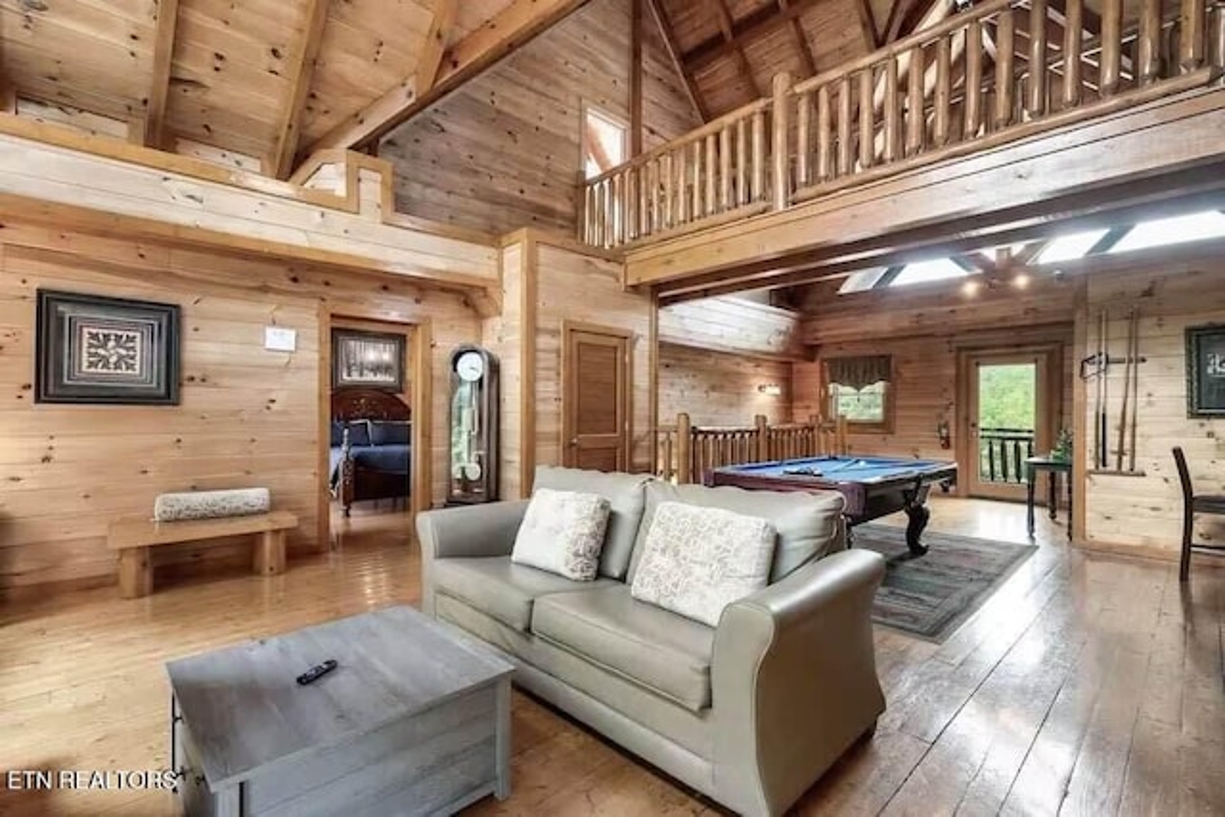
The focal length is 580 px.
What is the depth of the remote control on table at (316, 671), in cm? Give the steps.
Opposite edges: (296, 683), (338, 661)
True size ≈ 13.6 cm
Size in the image = √((338 - 296)² + (683 - 661)²) = 47 px
Distance from the camera = focal length · true size / size in the image = 580 · 13.6 / 47 = 167.8 cm
